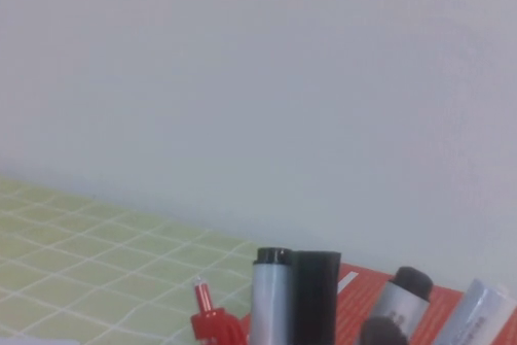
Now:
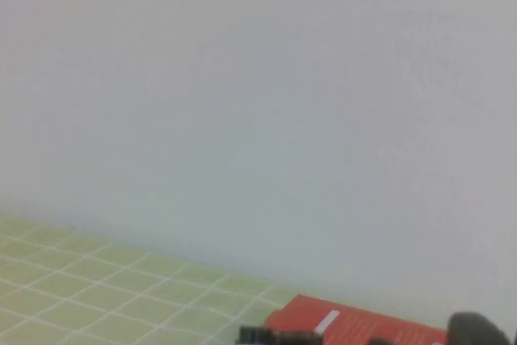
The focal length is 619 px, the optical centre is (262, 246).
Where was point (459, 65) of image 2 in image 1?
[485, 28]
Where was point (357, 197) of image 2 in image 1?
[378, 163]
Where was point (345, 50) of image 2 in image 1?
[370, 14]
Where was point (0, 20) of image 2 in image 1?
out of view
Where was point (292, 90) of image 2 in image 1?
[316, 55]
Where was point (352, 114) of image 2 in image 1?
[375, 79]
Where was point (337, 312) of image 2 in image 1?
[356, 273]
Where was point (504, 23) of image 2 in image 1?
out of view
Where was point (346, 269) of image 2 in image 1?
[366, 236]
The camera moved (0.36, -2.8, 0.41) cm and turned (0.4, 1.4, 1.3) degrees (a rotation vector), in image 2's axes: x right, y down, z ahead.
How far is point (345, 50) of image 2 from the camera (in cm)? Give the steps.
Match in image 1: (370, 14)
Lens distortion: small
Corrected for the turn = (370, 14) rotated by (-0.4, -1.4, -1.3) degrees = (349, 18)
Parallax in y = 18 − 50 = -32 px
Pixels from centre = 18 − 246 = -228 px
Depth = (focal length × move down − pixels from centre × move ahead) ÷ parallax = (619 × (-2.8) − (-228) × 0.41) ÷ (-32) = (-1733.2 − (-93.48)) ÷ (-32) = -1639.72 ÷ (-32) = 51.2 cm
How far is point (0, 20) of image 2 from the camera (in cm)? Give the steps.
Match in image 1: out of view, so can't triangulate
Depth by eye ≈ 68.8 cm
